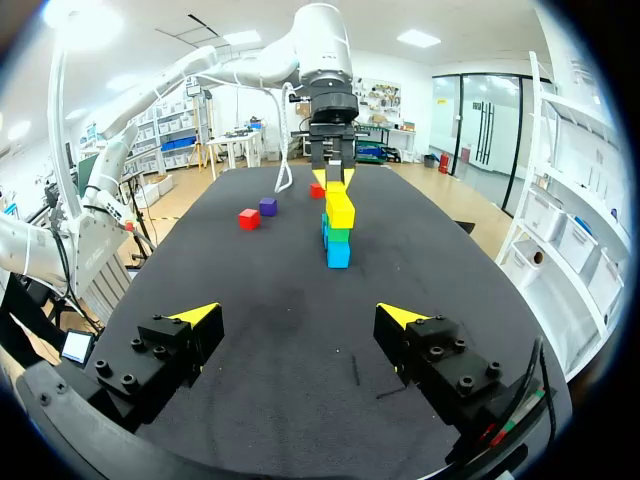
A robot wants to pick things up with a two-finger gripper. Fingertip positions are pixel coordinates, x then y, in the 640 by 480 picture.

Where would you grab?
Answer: [[237, 232], [262, 214]]

